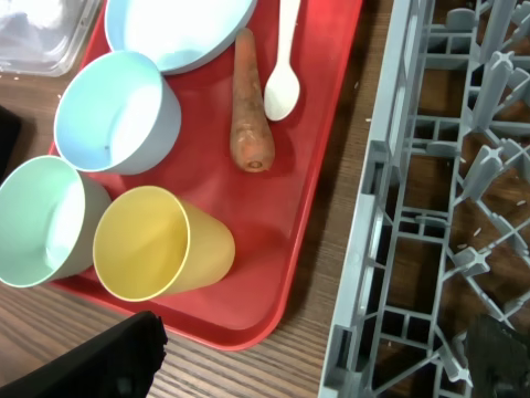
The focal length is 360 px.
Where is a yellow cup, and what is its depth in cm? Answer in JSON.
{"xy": [165, 247], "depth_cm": 29.3}
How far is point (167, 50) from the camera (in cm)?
37.7
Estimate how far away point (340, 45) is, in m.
0.317
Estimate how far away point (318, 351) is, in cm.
27.2
